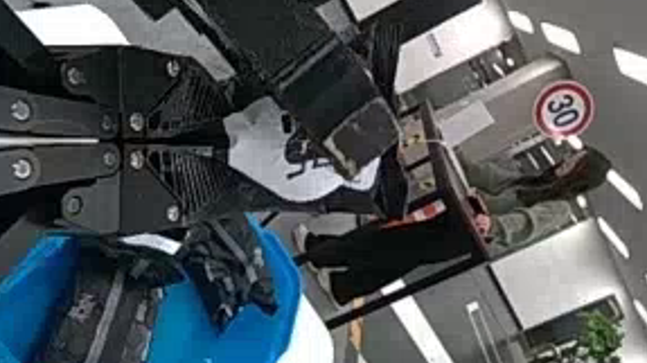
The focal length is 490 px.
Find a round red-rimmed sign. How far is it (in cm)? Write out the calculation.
Position in the image: (562, 111)
Edge pixels: (535, 109), (594, 109)
Span in the image = 594 - 535 = 59 px
Actual span ~ 43.0 cm
Depth = focal length * actual span / span in the image = 490 * 43.0 / 59 = 357.1 cm
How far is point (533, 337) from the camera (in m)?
8.23
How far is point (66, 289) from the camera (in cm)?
38.2
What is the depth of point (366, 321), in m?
3.05
